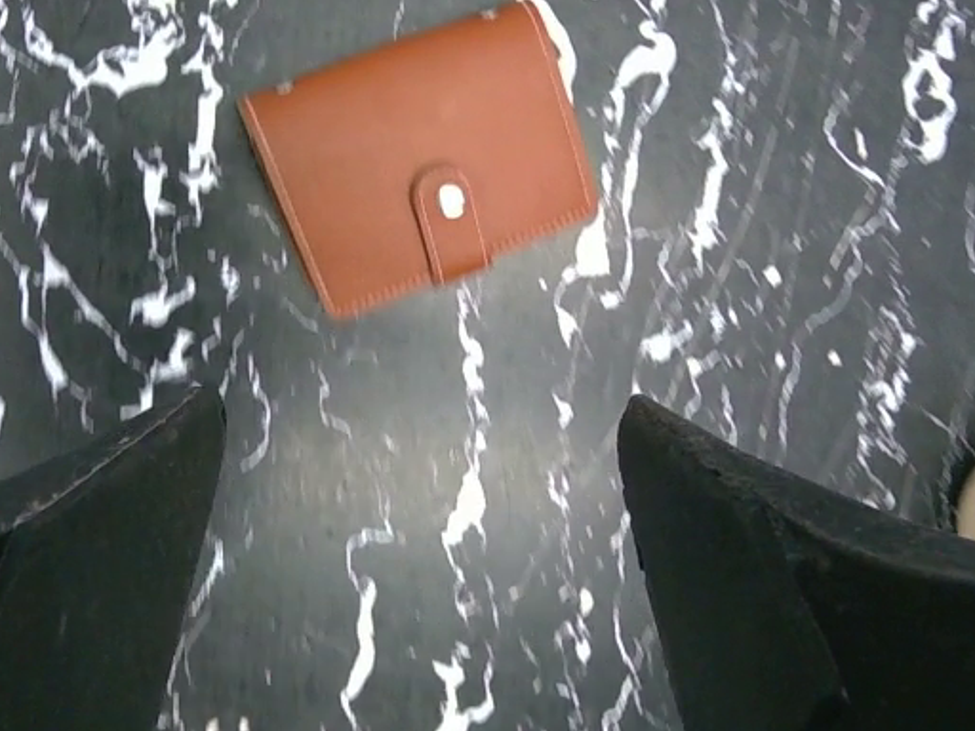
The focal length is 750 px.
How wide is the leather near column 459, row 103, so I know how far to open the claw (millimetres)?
Close to 105 millimetres.
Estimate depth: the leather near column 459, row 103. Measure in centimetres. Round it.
It's about 25 centimetres away.
